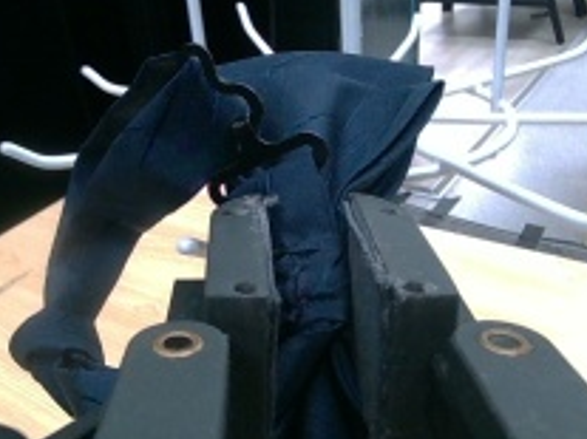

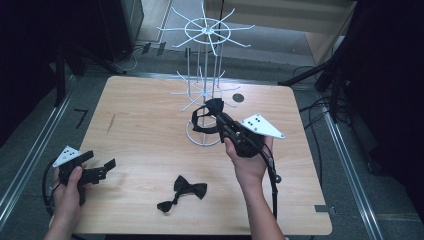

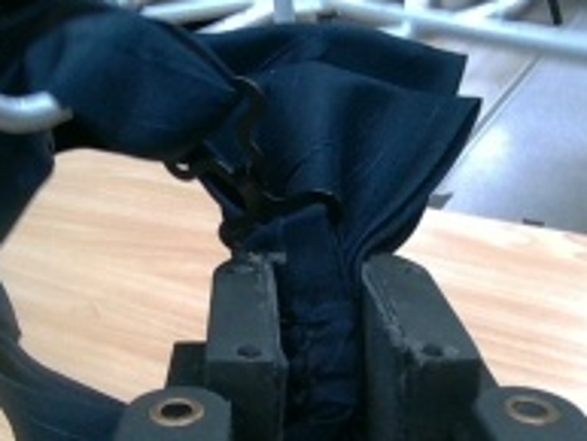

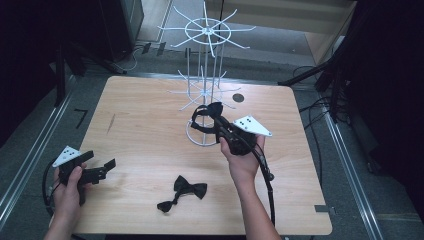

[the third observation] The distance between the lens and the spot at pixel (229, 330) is 80 mm.
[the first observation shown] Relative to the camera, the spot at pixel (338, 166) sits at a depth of 110 mm.
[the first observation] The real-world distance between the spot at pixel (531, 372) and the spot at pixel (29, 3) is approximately 1354 mm.
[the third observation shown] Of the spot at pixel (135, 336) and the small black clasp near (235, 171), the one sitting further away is the spot at pixel (135, 336).
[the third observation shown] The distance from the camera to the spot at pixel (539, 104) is 2219 mm.
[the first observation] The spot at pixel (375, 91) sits 117 mm from the camera.
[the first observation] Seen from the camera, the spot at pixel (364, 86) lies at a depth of 118 mm.
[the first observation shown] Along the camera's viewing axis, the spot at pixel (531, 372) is 66 mm out.
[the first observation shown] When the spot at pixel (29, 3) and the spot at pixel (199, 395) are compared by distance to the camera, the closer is the spot at pixel (199, 395).
